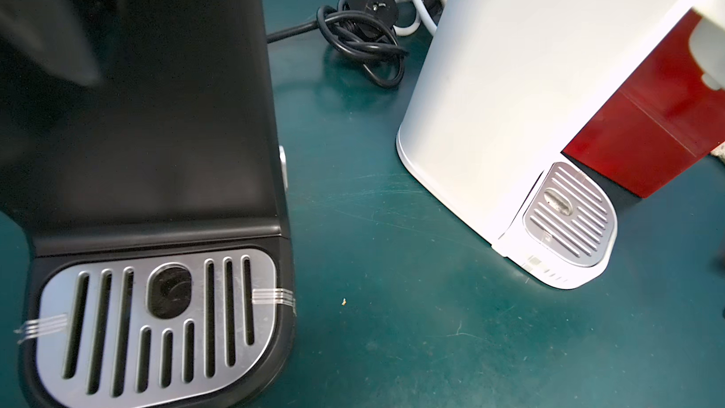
Operator: So in this frame, is the gripper off to the right or the left of the black machine near (129, 157)? Format: JSON
Robot: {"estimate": "right"}
Operator: Hey, can you tell me whether the white machine near (543, 39) is to the left of the gripper? Format: JSON
Robot: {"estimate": false}
Operator: Tell me if the black machine near (129, 157) is up or down from the white machine near (543, 39) in this photo. Format: JSON
Robot: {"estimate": "down"}
